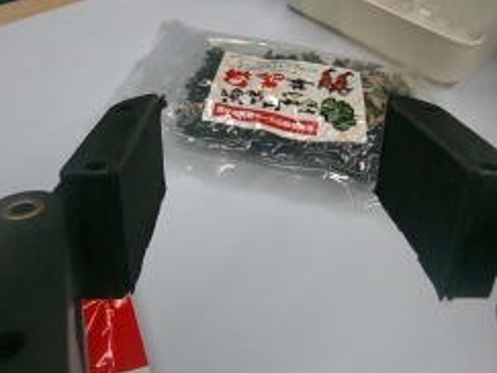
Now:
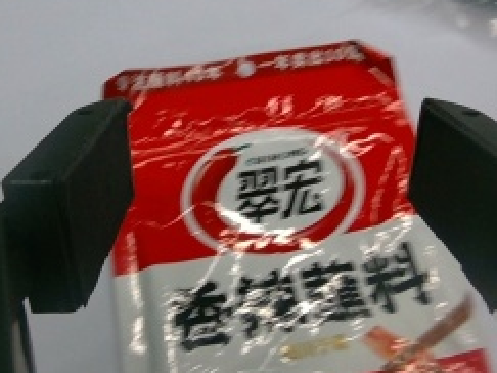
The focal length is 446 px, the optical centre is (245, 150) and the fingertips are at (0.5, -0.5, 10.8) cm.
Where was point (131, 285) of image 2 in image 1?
out of view
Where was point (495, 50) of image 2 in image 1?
[222, 186]
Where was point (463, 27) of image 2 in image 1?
[191, 170]
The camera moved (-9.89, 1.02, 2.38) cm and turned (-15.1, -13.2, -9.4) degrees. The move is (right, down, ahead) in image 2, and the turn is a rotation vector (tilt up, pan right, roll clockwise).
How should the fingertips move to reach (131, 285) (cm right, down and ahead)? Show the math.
Same point in image 1: out of view, so can't triangulate
Depth by eye ≈ 19.4 cm
Right of the camera = (x − centre x) × depth ÷ focal length = (131 − 245) × 19.4 ÷ 446 = -5.0 cm
Down from the camera = (y − centre y) × depth ÷ focal length = (285 − 150) × 19.4 ÷ 446 = 5.9 cm
Offset = (right, down, depth) − fingertips = (-5.0, 5.9, 19.4) − (0.5, -0.5, 10.8) = (-5.5, 6.4, 8.6) cm
Is that point where the fingertips would close? no
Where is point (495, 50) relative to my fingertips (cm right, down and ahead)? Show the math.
Same point in image 1: (222, 186)
Lens distortion: small
Without the rotation = (222, 186) rotated by (15.1, 13.2, 9.4) degrees = (330, 71)
Shift in x = 330 − 495 = -165 px
Pixels from centre = 330 − 245 = 85 px
Depth = (focal length × move right − pixels from centre × move ahead) ÷ shift = (446 × (-9.89) − 85 × 2.38) ÷ (-165) = (-4410.94 − 202.3) ÷ (-165) = -4613.24 ÷ (-165) = 28.0 cm
Right of the camera ≈ 15.9 cm
Down from the camera ≈ -6.3 cm
Offset = (right, down, depth) − fingertips = (15.9, -6.3, 28.0) − (0.5, -0.5, 10.8) = (15.4, -5.8, 17.2) cm
Is that point where the fingertips would close? no
